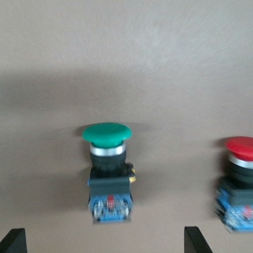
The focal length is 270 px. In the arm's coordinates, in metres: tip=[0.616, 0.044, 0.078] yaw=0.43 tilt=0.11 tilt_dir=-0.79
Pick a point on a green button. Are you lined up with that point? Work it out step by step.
Green button: at (106, 175)
Spot straight below the gripper: (106, 197)
Error right in the picture ≈ 0.001 m
Error up in the picture ≈ 0.016 m
Picture right, in the arm's axes = (cos(yaw), sin(yaw)) = (cos(0.43), sin(0.43)) = (0.909, 0.417)
Picture up, in the arm's axes = (-sin(yaw), cos(yaw)) = (-0.417, 0.909)
Move = error right × picture right + error up × picture up = 0.001 × (0.909, 0.417) + 0.016 × (-0.417, 0.909) = (-0.006, 0.015) m
Goal = tip + move = (0.616, 0.044) + (-0.006, 0.015) = (0.610, 0.059) m
Length of the move = √((-0.006)² + 0.015²) = 0.016 m
Lined up (within 0.02 m)? 0.016 < 0.02, so yes
